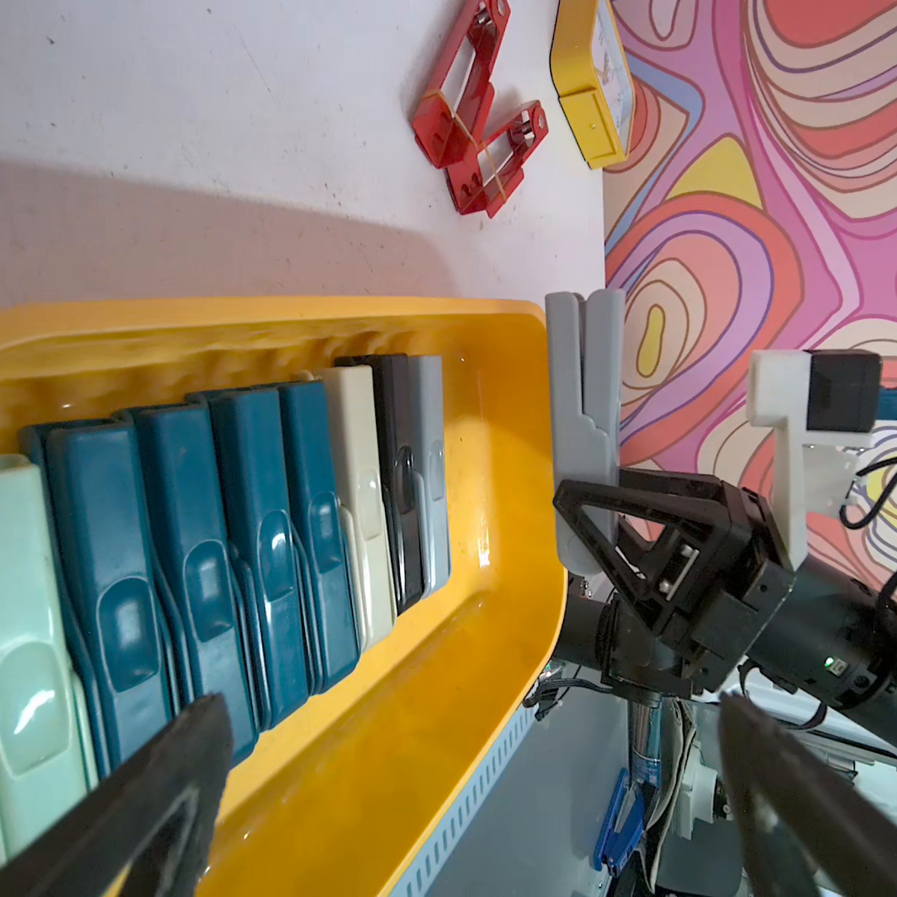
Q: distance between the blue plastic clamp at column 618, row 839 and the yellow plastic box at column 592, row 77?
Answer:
Approx. 92.0 centimeters
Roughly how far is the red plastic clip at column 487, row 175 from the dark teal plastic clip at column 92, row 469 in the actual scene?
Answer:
Approx. 35.0 centimeters
